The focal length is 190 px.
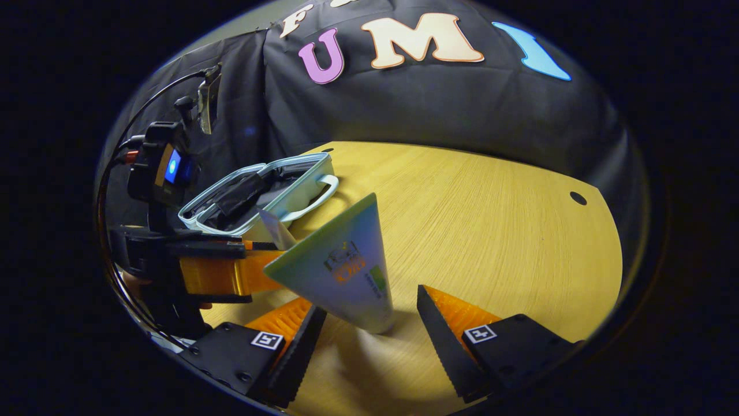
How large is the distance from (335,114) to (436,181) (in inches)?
22.16

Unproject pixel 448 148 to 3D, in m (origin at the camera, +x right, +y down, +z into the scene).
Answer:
(0.245, -0.235, 0.509)

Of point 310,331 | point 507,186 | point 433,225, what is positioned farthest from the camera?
point 507,186

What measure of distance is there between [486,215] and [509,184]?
14.4 centimetres

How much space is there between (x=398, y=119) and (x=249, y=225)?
1.822 feet

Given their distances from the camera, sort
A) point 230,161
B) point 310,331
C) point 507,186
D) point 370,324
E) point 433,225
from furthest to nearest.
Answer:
point 230,161 → point 507,186 → point 433,225 → point 370,324 → point 310,331

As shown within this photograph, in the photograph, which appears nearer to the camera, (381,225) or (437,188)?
(381,225)

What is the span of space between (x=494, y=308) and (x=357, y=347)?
0.149 metres

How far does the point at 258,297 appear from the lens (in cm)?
20.3

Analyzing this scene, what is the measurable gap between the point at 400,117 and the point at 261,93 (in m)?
0.873

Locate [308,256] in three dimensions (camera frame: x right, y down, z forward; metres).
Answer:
(-0.023, 0.018, 0.064)

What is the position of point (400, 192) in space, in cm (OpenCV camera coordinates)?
(5.9, -4.7, 35.2)

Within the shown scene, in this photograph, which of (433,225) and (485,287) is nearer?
(485,287)

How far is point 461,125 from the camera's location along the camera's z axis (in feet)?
1.414

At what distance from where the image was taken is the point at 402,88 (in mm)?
443

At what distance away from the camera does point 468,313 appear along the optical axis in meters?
0.088

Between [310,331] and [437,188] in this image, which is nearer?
[310,331]

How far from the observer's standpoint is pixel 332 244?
7.0 centimetres

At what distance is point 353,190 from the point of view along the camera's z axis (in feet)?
1.282

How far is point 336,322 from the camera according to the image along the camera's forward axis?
0.167 m

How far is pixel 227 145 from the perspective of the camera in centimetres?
70.8

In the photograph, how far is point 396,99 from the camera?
0.484 metres

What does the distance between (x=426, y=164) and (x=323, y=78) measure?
0.602 m
